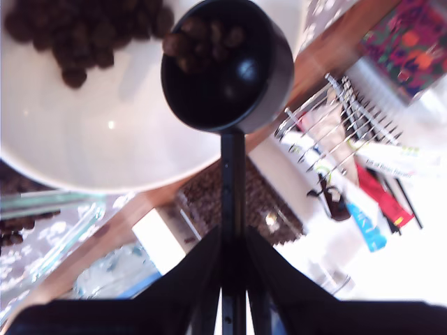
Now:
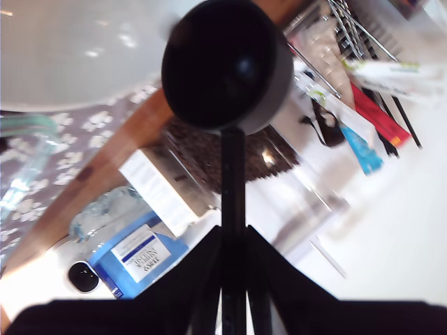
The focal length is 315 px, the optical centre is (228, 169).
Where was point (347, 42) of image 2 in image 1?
[351, 124]
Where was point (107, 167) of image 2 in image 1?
[122, 225]
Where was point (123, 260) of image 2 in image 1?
hidden
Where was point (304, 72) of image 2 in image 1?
[311, 148]
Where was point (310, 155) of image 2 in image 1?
[316, 228]
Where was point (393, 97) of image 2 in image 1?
[395, 179]
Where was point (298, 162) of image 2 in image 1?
[304, 233]
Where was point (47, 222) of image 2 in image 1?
[57, 276]
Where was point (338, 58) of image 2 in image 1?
[342, 138]
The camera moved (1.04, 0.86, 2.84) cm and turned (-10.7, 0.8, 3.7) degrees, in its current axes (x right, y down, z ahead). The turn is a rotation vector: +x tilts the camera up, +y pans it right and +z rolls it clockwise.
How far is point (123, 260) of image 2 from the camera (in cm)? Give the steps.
In image 1: hidden, so can't triangulate
Estimated depth ~ 52.3 cm
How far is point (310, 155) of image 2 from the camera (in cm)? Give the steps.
In image 1: (316, 228)
Lens distortion: small
With the camera's turn undone = (316, 228) rotated by (10.7, -0.8, -3.7) degrees = (312, 163)
Disparity in y = 163 - 155 = 8 px, too small to triangulate
Estimated depth ~ 55.9 cm
